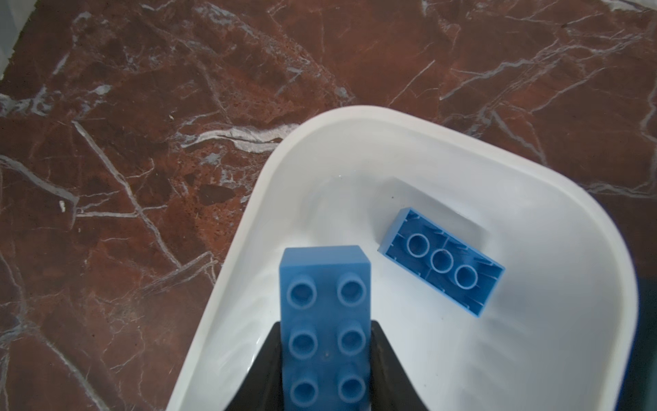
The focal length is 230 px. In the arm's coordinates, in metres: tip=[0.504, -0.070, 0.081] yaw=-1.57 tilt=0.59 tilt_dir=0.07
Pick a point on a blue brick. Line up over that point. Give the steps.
Blue brick: pixel (325, 274)
Spot straight below the gripper: (325, 337)
Gap right in the picture: about 0.001 m
Gap up in the picture: about 0.027 m
Picture right, in the arm's axes = (cos(yaw), sin(yaw)) = (cos(-1.57), sin(-1.57)) = (0.001, -1.000)
Picture up, in the arm's axes = (-sin(yaw), cos(yaw)) = (1.000, 0.001)
Move = gap right * picture right + gap up * picture up = 0.001 * (0.001, -1.000) + 0.027 * (1.000, 0.001) = (0.027, -0.001) m
New position = tip + move = (0.504, -0.070) + (0.027, -0.001) = (0.531, -0.071) m
Distance to move = sqrt(0.027^2 + (-0.001)^2) = 0.027 m
Lined up already (within 0.02 m)? 0.027 >= 0.02, so no
